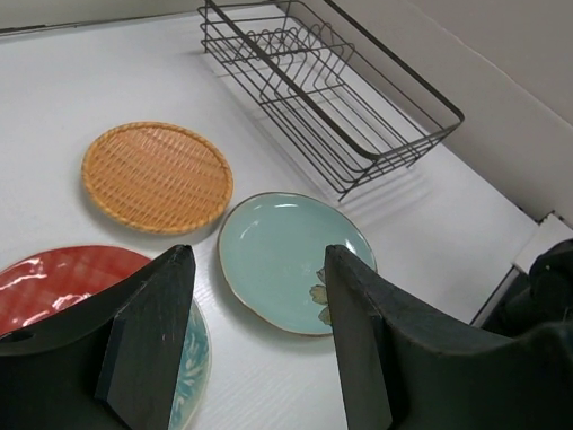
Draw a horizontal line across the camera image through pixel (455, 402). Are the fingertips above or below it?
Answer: Above
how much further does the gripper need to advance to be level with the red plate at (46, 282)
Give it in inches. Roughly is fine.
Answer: Around 5 in
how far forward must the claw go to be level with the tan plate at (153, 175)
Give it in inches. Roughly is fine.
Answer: Around 11 in
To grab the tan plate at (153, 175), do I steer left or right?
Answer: Left
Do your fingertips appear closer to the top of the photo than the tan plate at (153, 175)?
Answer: No
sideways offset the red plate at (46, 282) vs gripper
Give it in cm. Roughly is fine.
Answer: Left 20 cm
